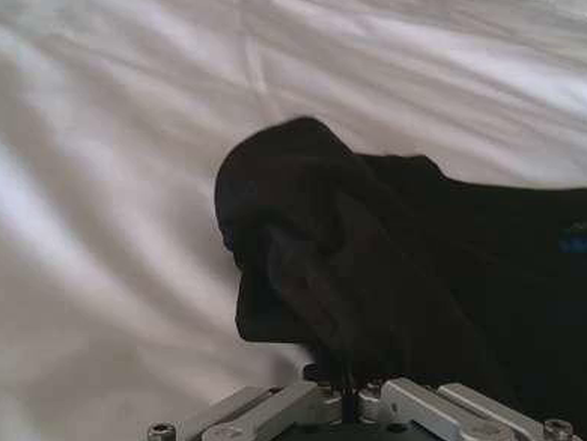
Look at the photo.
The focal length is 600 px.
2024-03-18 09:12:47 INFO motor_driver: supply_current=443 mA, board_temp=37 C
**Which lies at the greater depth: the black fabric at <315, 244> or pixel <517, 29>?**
That would be pixel <517, 29>.

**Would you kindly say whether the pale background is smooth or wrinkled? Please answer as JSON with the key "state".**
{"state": "wrinkled"}

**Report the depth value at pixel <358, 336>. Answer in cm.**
It's about 19.2 cm away.

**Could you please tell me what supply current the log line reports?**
443 mA

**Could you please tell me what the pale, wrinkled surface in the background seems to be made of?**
Fabric, it seems

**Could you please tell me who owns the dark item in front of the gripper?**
I'm afraid I can't tell who owns it from the photo.

